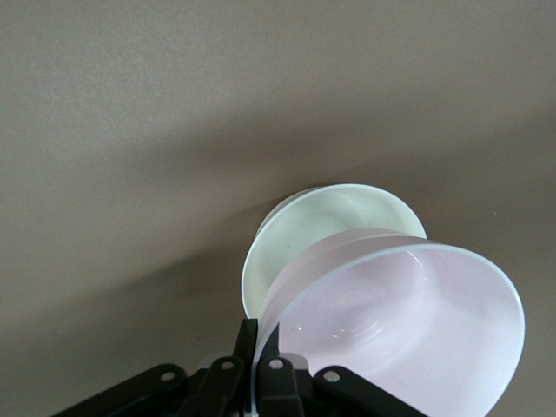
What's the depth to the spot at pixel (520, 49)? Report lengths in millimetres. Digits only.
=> 240
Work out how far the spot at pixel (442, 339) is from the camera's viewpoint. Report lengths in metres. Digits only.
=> 0.173
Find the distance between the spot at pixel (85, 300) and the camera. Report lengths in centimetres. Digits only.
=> 22.5
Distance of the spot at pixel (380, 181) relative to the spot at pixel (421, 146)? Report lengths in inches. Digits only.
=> 1.6
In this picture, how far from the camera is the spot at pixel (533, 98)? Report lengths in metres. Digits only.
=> 0.255
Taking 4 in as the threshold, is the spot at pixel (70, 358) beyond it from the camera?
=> Yes.
